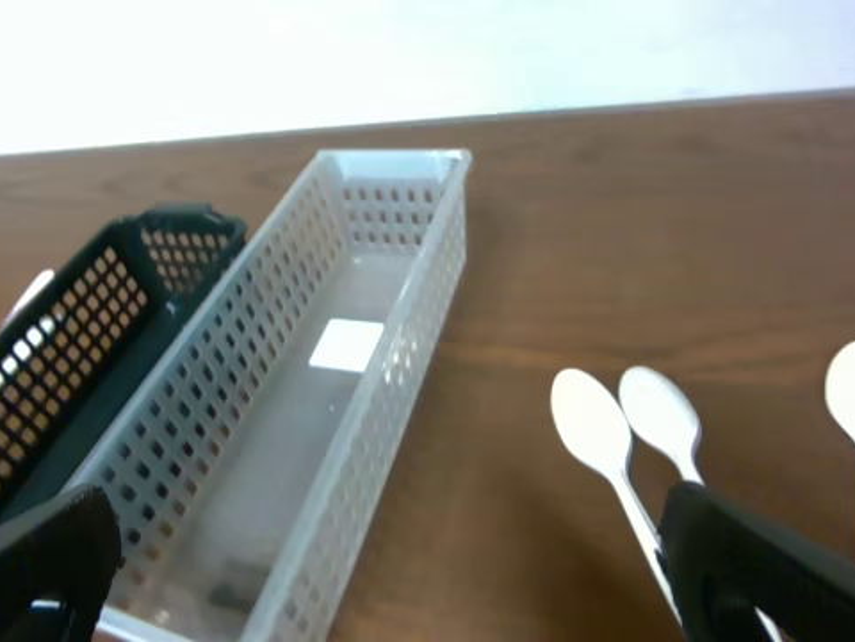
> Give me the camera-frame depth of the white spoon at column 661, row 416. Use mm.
328 millimeters.
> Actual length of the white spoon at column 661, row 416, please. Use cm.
5.8 centimeters.
